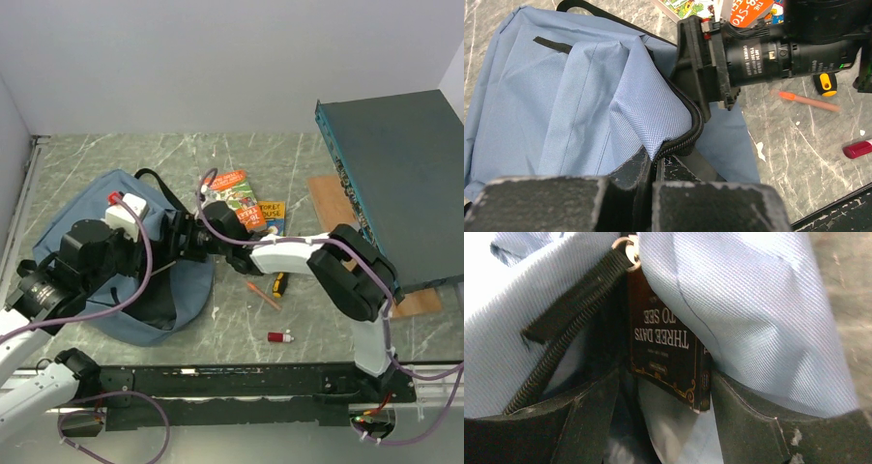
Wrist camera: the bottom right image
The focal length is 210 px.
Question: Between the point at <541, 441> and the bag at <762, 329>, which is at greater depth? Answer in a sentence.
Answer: Between the point at <541, 441> and the bag at <762, 329>, the one lying at greater depth is the bag at <762, 329>.

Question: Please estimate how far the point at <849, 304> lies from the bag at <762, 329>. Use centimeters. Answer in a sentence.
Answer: The actual distance between the point at <849, 304> and the bag at <762, 329> is close to 8.6 centimeters.

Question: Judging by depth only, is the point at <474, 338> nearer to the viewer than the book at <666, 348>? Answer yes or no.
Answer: Yes

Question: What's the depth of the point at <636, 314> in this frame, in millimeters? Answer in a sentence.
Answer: The distance from the camera to the point at <636, 314> is 150 millimeters.

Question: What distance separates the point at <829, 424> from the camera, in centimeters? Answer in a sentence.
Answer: In camera coordinates, the point at <829, 424> has a depth of 4.0 centimeters.

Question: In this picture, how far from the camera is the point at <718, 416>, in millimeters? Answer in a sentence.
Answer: The point at <718, 416> appears at a camera distance of 117 millimeters.

